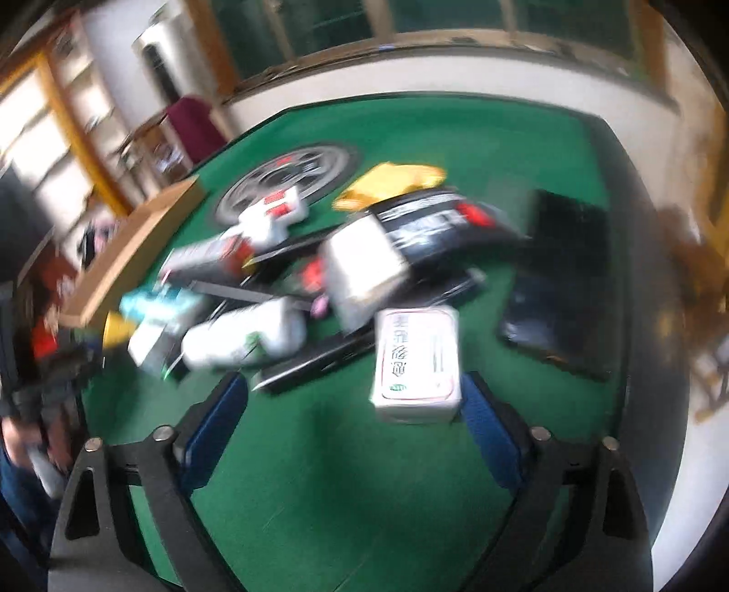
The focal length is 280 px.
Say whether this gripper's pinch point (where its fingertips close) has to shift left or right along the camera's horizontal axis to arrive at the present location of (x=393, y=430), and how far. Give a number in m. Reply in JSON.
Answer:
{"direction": "right", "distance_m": 0.021}

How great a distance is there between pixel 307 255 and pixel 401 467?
0.156 meters

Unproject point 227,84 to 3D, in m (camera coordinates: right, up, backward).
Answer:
(-0.887, 1.550, -1.427)

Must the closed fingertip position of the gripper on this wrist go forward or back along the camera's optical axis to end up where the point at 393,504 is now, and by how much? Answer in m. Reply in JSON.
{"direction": "back", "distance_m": 0.024}

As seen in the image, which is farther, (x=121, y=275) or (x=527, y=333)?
(x=121, y=275)

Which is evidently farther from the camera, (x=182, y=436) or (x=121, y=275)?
(x=121, y=275)

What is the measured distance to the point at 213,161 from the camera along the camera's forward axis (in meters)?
0.580

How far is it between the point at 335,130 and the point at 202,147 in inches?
36.41

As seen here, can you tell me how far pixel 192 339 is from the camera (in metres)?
0.168

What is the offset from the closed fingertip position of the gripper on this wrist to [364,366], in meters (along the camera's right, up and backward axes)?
(0.007, -0.001, -0.027)

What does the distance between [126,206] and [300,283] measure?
6.910 feet

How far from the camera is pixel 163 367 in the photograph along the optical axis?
183 mm

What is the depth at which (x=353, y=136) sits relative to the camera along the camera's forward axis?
1.304 ft

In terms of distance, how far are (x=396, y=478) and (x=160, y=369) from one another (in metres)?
0.190

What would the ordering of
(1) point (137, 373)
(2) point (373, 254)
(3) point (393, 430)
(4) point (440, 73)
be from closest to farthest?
1. (3) point (393, 430)
2. (2) point (373, 254)
3. (1) point (137, 373)
4. (4) point (440, 73)

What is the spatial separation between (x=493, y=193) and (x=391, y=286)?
16.3cm

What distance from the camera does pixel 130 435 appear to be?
16.2 centimetres

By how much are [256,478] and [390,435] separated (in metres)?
0.080

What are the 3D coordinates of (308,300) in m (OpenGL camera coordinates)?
(-0.027, -0.001, -0.179)

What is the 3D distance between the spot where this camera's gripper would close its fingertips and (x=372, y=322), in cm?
3.5

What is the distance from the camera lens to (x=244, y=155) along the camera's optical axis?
514 mm

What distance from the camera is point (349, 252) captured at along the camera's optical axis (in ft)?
0.522

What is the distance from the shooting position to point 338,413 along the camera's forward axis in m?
0.143

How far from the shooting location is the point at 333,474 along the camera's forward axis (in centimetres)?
12.2

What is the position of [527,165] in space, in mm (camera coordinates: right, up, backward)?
(200, 151, -242)

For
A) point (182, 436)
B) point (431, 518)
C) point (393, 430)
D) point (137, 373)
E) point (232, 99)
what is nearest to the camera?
point (182, 436)

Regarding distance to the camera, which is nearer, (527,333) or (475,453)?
(475,453)
